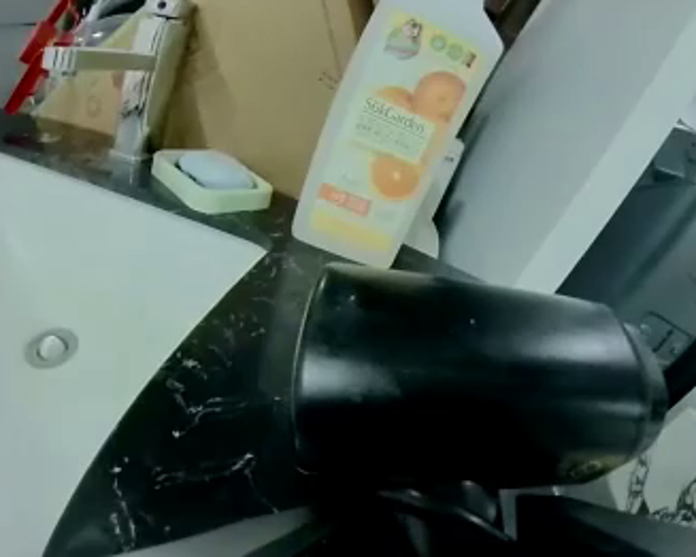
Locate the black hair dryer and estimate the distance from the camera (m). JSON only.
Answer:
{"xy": [473, 373], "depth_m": 0.075}

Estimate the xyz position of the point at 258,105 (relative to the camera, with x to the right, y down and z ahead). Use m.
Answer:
(-0.101, -0.185, 0.347)

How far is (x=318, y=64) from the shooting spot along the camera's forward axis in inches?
11.96

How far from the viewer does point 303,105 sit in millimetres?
333

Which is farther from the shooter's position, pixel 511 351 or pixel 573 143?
pixel 573 143

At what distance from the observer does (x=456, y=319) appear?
0.084 meters

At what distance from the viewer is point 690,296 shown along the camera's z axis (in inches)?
21.41

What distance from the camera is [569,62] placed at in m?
0.789

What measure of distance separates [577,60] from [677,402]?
46.97 inches

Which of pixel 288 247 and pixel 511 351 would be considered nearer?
pixel 511 351

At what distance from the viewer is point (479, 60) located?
0.211m

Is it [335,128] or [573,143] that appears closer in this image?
[335,128]

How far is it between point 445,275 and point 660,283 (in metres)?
0.669

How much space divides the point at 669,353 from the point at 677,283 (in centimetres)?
27.3

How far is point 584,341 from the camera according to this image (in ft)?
0.251

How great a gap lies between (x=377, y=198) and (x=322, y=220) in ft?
0.166

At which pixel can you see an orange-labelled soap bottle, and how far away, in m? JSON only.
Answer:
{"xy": [392, 105], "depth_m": 0.234}

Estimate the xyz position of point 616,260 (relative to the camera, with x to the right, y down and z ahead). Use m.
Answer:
(0.655, -0.078, 0.631)

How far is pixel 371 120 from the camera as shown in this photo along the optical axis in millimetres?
242
